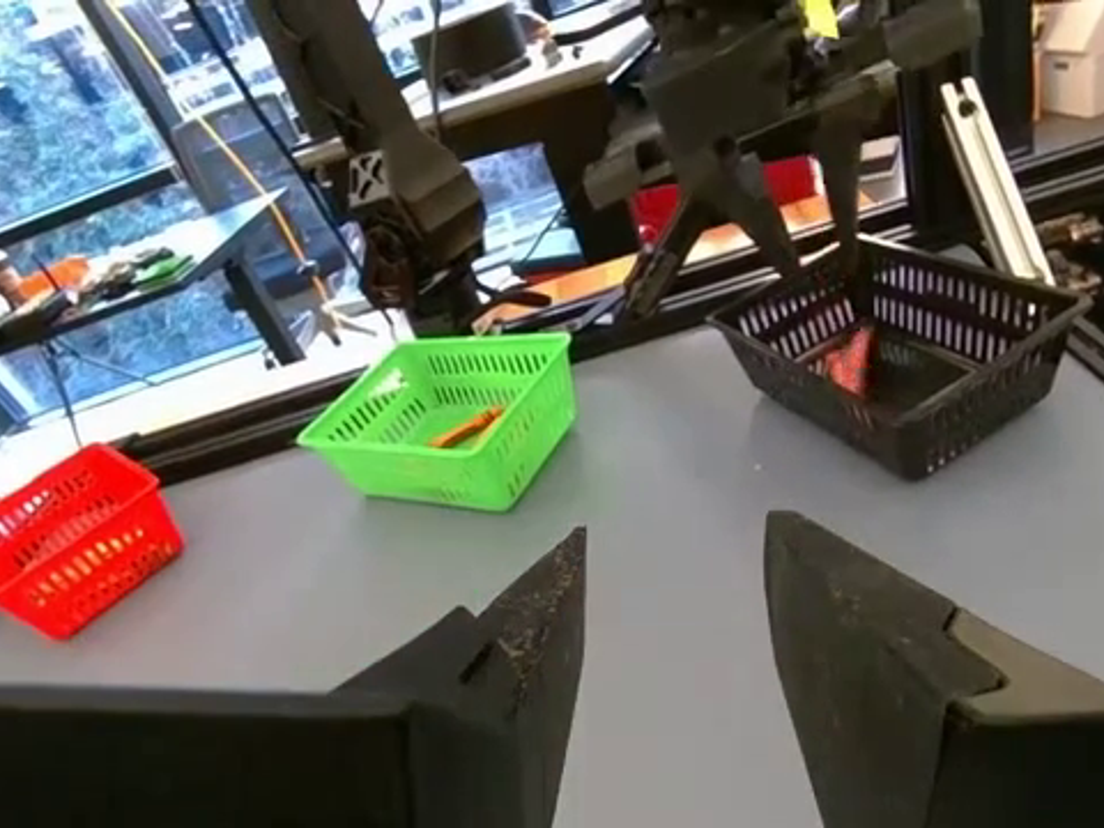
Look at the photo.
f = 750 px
### What's the actual width across the green tray? (Unit: millimeters)
Close to 168mm.

### What is the depth value of the green tray? (Unit: millimeters)
Around 530mm.

